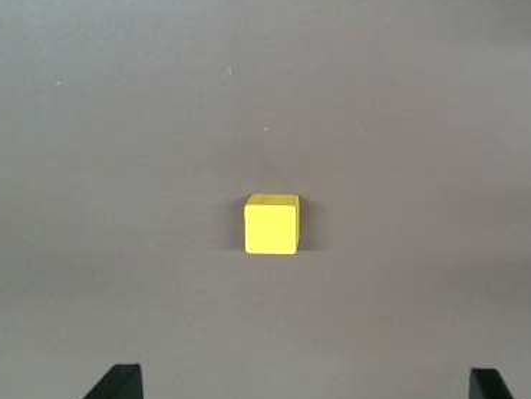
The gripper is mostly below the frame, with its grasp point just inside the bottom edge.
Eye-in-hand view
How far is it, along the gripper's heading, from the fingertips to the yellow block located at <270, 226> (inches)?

About 14.7 inches along the axis.

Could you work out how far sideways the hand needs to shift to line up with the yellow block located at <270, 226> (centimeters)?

Roughly 6.1 centimeters to the left for the yellow block located at <270, 226>.

